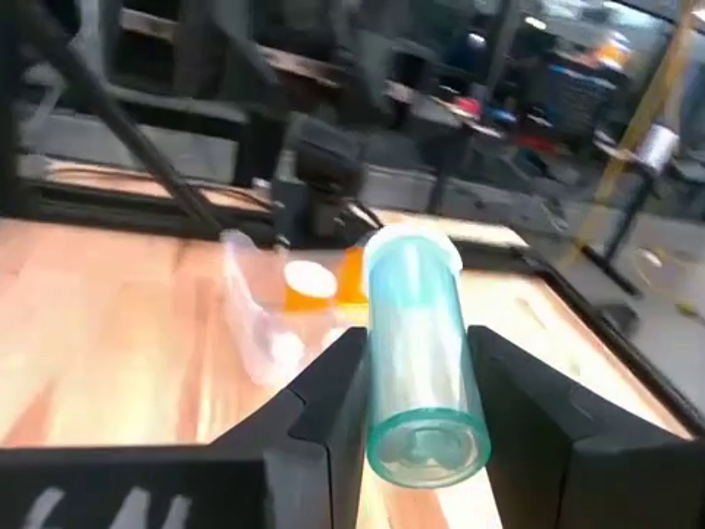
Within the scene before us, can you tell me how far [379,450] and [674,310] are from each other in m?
3.540

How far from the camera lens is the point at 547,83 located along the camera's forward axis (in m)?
2.155

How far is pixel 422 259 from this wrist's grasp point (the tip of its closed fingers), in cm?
2.0

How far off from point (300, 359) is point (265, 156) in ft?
1.830

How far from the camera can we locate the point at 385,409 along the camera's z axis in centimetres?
8.6

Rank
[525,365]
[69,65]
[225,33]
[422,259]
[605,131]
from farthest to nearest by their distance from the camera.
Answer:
[605,131]
[69,65]
[225,33]
[422,259]
[525,365]

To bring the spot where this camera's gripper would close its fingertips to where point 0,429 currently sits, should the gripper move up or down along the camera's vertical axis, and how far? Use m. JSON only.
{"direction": "down", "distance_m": 0.090}

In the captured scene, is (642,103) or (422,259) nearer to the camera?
(422,259)

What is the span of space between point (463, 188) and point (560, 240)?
839 mm

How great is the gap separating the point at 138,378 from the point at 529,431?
380 millimetres

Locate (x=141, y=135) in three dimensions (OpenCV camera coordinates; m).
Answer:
(-0.226, -0.138, 0.522)

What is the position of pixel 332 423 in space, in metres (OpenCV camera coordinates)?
(-0.003, 0.021, 0.063)

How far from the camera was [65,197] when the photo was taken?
22.65 inches

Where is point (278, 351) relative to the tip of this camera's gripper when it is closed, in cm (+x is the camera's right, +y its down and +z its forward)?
(-7.6, 5.2, 28.1)

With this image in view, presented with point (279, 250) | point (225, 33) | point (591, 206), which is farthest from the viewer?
point (591, 206)

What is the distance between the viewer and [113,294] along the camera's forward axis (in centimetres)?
46.9

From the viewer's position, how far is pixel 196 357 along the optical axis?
420mm

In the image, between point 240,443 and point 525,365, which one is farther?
point 525,365

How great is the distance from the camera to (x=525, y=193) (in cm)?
367.3

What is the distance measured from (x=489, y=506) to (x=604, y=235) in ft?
12.412

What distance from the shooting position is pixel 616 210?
3647 mm

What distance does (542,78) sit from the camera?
7.017 feet

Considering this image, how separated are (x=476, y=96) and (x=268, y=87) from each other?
2.640 m

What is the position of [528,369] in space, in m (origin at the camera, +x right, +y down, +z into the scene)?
(0.030, 0.018, 0.079)

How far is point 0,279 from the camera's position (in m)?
0.449

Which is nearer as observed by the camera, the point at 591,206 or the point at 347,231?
the point at 347,231

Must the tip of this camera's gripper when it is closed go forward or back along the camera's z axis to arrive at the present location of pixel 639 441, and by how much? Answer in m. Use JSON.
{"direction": "back", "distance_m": 0.053}
